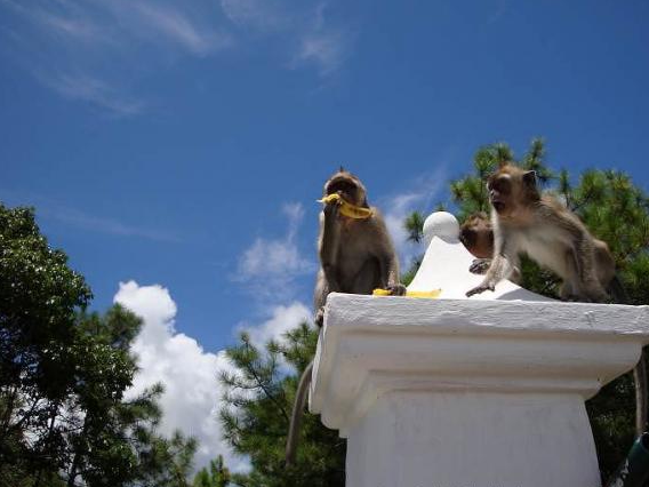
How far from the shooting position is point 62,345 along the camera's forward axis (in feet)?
44.0

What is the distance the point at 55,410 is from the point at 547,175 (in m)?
12.4

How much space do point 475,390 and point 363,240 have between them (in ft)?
8.04

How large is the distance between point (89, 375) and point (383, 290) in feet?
42.1

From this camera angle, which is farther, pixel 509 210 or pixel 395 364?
pixel 509 210

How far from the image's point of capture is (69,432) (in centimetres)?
1431

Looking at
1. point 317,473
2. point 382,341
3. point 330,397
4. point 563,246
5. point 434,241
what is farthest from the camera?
point 317,473

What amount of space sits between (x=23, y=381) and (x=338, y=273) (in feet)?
39.1

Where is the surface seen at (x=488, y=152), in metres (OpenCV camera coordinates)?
(2.75, -1.52, 9.64)

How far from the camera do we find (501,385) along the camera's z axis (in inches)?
89.2

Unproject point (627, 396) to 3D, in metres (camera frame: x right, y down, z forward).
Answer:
(3.76, 1.89, 7.09)

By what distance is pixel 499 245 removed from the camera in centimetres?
424

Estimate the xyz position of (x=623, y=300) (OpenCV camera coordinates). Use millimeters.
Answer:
(2410, 456, 4622)

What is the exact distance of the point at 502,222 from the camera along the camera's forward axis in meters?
4.44

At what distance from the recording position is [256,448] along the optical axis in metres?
8.26

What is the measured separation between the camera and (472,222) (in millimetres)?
4636

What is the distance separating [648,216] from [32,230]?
13913 millimetres

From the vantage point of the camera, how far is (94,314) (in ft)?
67.1

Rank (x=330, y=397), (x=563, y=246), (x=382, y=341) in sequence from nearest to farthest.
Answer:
1. (x=382, y=341)
2. (x=330, y=397)
3. (x=563, y=246)

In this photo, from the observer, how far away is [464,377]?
89.2 inches

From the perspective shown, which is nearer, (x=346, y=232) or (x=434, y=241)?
(x=434, y=241)

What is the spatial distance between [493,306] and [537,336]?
206 millimetres

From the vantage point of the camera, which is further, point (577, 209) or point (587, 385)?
point (577, 209)
